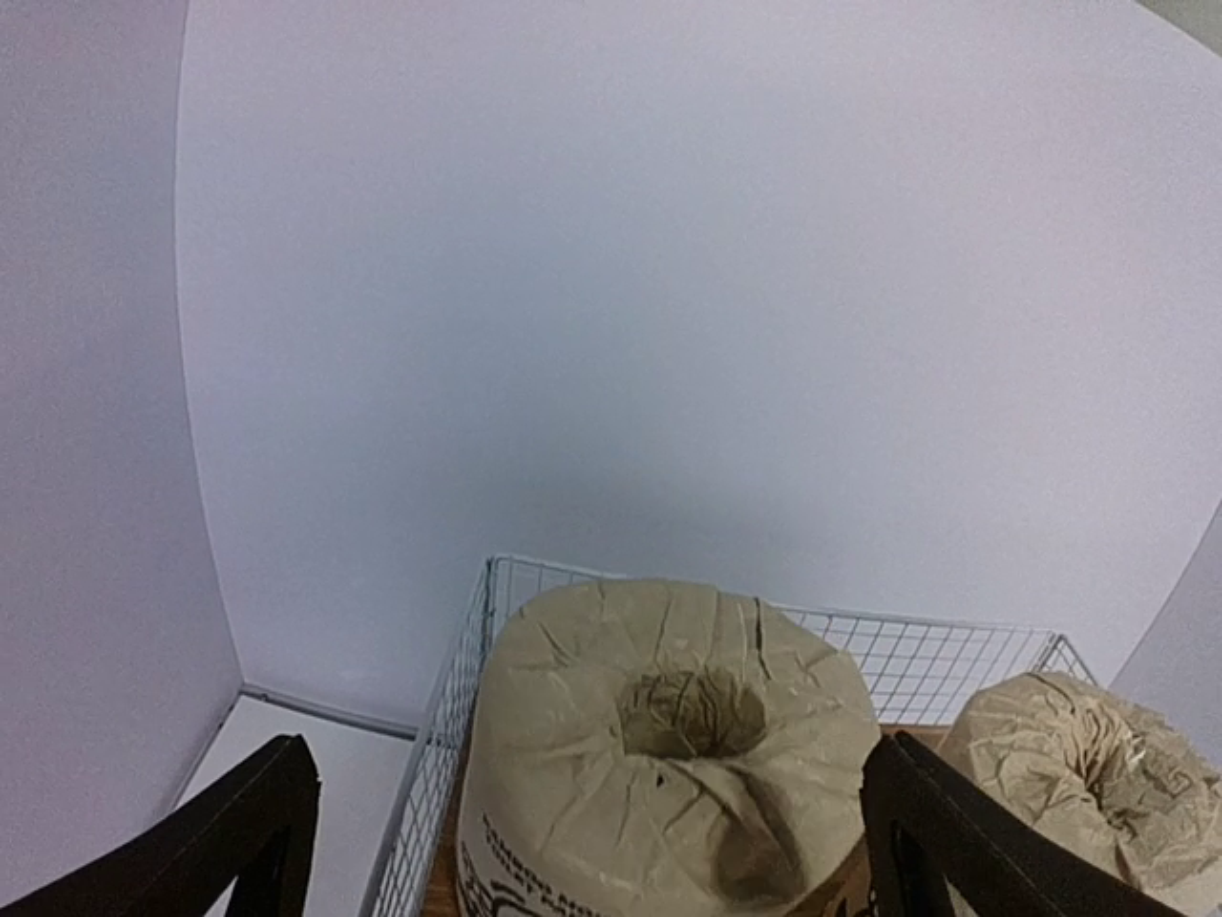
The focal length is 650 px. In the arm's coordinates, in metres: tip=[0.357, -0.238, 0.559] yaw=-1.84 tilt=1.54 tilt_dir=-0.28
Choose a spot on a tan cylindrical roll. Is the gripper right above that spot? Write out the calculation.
Tan cylindrical roll: at (1089, 765)
Where the gripper would land: (545, 905)
Error right in the picture ≈ 0.152 m
Error up in the picture ≈ 0.020 m
Picture right, in the arm's axes = (cos(yaw), sin(yaw)) = (cos(-1.84), sin(-1.84)) = (-0.266, -0.964)
Picture up, in the arm's axes = (-sin(yaw), cos(yaw)) = (0.964, -0.266)
Move = error right × picture right + error up × picture up = 0.152 × (-0.266, -0.964) + 0.020 × (0.964, -0.266) = (-0.021, -0.152) m
Goal = tip + move = (0.357, -0.238) + (-0.021, -0.152) = (0.336, -0.390) m
Length of the move = √((-0.021)² + (-0.152)²) = 0.153 m
Lined up (within 0.02 m)? 0.153 ≥ 0.02, so no
